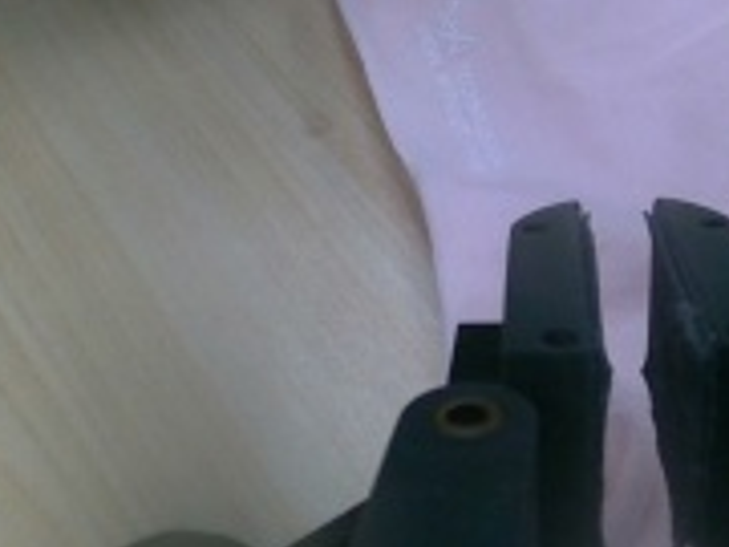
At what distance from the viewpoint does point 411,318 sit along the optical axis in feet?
0.49

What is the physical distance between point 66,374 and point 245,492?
4.0cm

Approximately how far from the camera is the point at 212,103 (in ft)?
0.63

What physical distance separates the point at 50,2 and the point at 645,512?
18.5 cm

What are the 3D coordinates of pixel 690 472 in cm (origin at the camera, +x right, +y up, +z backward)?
(2.9, -1.8, -7.5)

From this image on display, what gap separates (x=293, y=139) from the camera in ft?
0.59

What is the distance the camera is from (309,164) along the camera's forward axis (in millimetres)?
175

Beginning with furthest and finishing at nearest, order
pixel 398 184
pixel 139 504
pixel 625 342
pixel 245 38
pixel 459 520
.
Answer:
pixel 245 38 > pixel 398 184 > pixel 139 504 > pixel 625 342 > pixel 459 520

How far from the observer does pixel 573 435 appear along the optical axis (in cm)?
7.4

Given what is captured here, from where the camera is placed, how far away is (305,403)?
147mm

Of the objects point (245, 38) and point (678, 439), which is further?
point (245, 38)

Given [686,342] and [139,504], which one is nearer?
[686,342]

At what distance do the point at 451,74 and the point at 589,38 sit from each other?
27 mm

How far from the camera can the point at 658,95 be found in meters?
0.15

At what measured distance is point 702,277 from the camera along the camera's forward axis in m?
0.08

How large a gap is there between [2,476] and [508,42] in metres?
0.11

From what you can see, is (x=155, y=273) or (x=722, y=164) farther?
(x=155, y=273)

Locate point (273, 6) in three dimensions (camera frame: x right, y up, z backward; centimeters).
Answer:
(-2.0, 6.1, -20.6)

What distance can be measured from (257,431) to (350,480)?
0.058 feet

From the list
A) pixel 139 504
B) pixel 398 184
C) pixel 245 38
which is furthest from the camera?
pixel 245 38

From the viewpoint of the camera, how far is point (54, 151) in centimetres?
19.2

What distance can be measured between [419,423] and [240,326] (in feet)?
0.30

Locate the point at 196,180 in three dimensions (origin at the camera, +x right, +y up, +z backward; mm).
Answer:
(-31, 18, -179)
